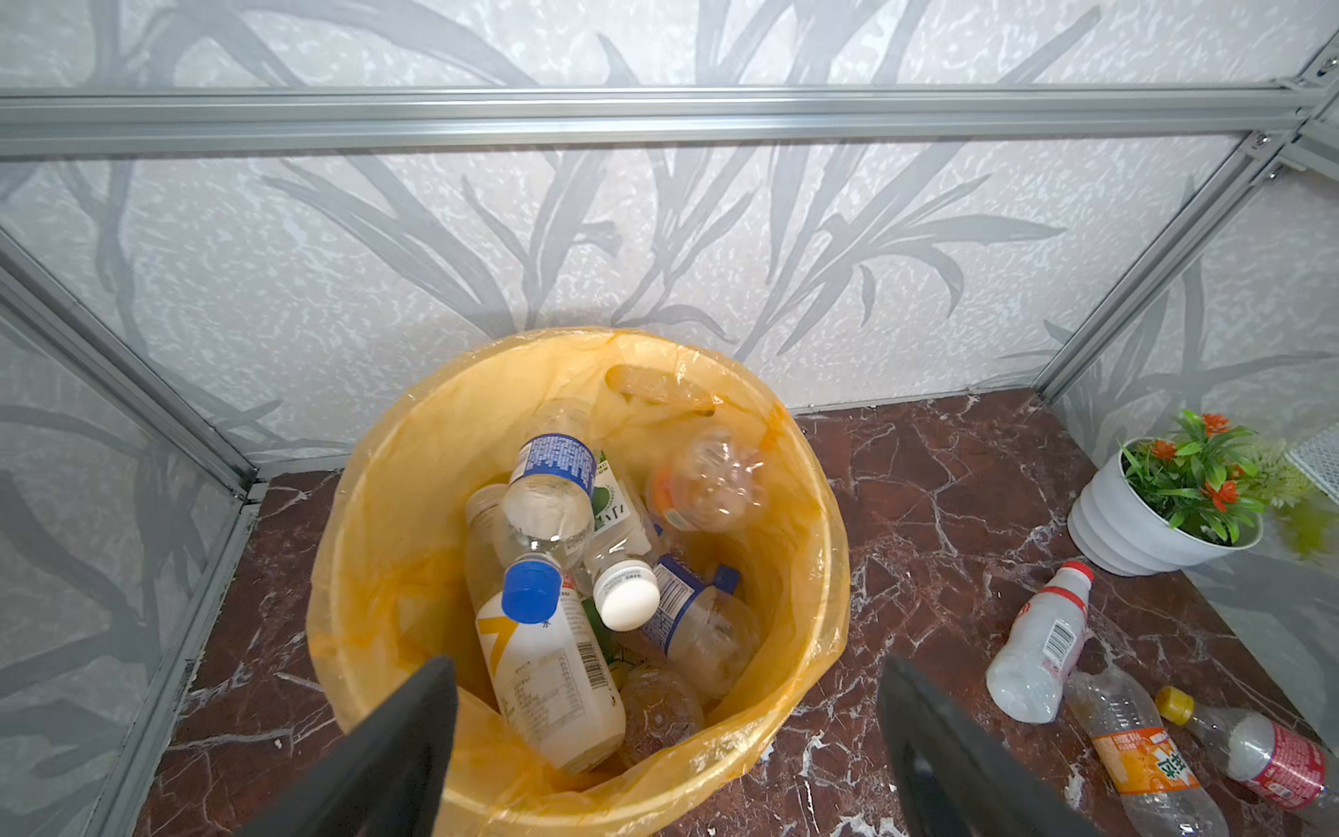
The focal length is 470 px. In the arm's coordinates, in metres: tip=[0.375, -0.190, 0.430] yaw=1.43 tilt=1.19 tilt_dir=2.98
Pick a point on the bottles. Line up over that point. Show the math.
Bottles: pixel (547, 658)
Where the gripper would land: (651, 769)
Error right in the picture ≈ -0.061 m
Error up in the picture ≈ 0.059 m
Picture right, in the arm's axes = (cos(yaw), sin(yaw)) = (cos(1.43), sin(1.43)) = (0.140, 0.990)
Picture up, in the arm's axes = (-sin(yaw), cos(yaw)) = (-0.990, 0.140)
Move = error right · picture right + error up · picture up = -0.061 · (0.140, 0.990) + 0.059 · (-0.990, 0.140) = (-0.067, -0.052) m
Goal = tip + move = (0.375, -0.190) + (-0.067, -0.052) = (0.308, -0.242) m
Length of the move = √((-0.067)² + (-0.052)²) = 0.085 m
Lined up before moving (within 0.02 m)? 0.085 ≥ 0.02, so no
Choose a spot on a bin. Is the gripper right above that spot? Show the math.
Bin: pixel (834, 551)
Where the gripper would land: (651, 769)
Error right in the picture ≈ 0.093 m
Error up in the picture ≈ 0.086 m
Picture right, in the arm's axes = (cos(yaw), sin(yaw)) = (cos(1.43), sin(1.43)) = (0.140, 0.990)
Picture up, in the arm's axes = (-sin(yaw), cos(yaw)) = (-0.990, 0.140)
Move = error right · picture right + error up · picture up = 0.093 · (0.140, 0.990) + 0.086 · (-0.990, 0.140) = (-0.072, 0.104) m
Goal = tip + move = (0.375, -0.190) + (-0.072, 0.104) = (0.303, -0.086) m
Length of the move = √((-0.072)² + 0.104²) = 0.126 m
Lined up (within 0.02 m)? 0.126 ≥ 0.02, so no
